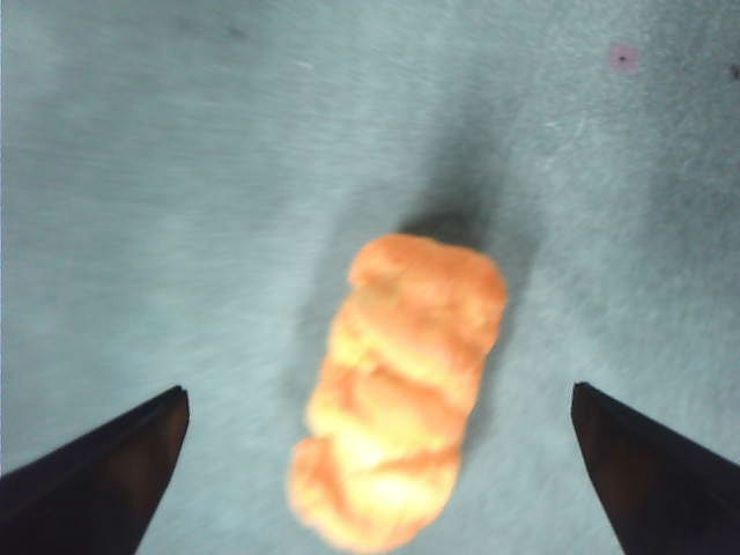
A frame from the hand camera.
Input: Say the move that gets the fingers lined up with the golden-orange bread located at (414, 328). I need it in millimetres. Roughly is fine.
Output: 10 millimetres right, 0 millimetres up
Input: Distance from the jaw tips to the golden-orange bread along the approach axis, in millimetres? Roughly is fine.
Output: 37 millimetres
